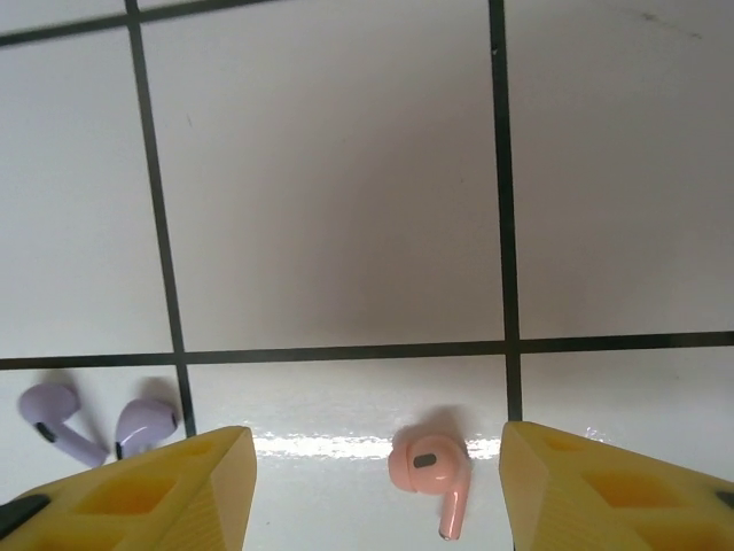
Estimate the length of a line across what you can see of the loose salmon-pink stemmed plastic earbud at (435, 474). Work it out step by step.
True span ≈ 2.5 cm
Edge pixels: (406, 442), (465, 507)
Apparent span = sqrt((465 - 406)^2 + (507 - 442)^2) = 88 px
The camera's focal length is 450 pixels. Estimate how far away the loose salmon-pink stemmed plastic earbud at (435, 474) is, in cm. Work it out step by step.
Distance from the camera = focal length * true span / apparent span = 450 * 2.5 / 88 = 12.8 cm
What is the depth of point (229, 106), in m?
0.13
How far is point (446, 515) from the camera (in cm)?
13.2
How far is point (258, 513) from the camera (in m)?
0.14
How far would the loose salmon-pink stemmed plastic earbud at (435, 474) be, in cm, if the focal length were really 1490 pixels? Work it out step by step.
Distance from the camera = focal length * true span / apparent span = 1490 * 2.5 / 88 = 42.3 cm
